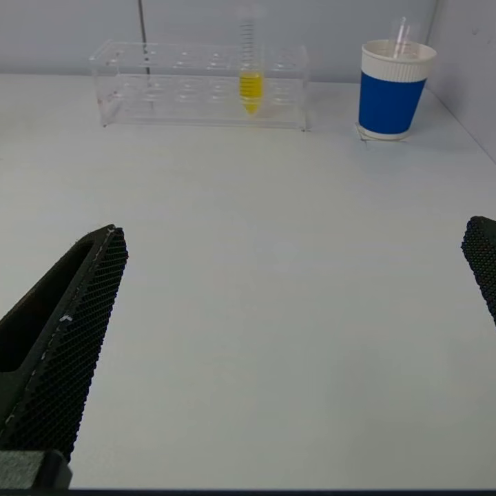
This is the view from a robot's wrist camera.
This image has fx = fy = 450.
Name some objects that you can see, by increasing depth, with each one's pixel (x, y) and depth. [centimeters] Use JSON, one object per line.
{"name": "blue paper cup", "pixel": [391, 89], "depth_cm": 46.2}
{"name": "tube with yellow liquid", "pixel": [251, 86], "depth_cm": 49.7}
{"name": "clear test tube rack", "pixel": [136, 83], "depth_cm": 57.5}

